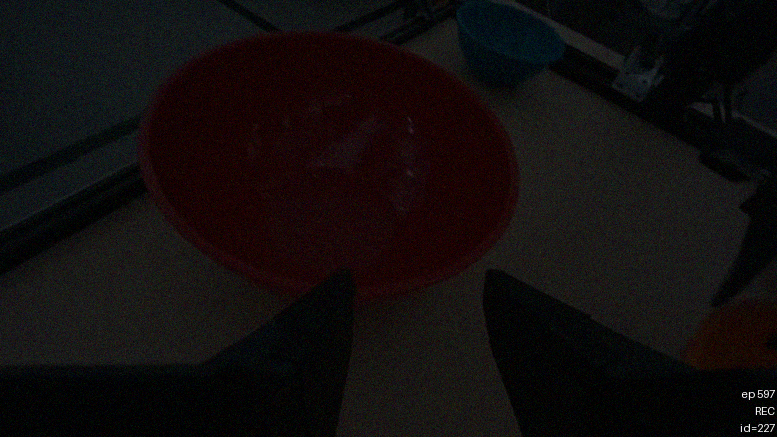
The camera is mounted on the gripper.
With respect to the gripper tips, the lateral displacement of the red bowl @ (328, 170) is 7 centimetres to the left.
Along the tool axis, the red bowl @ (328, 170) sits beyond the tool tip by 26 centimetres.
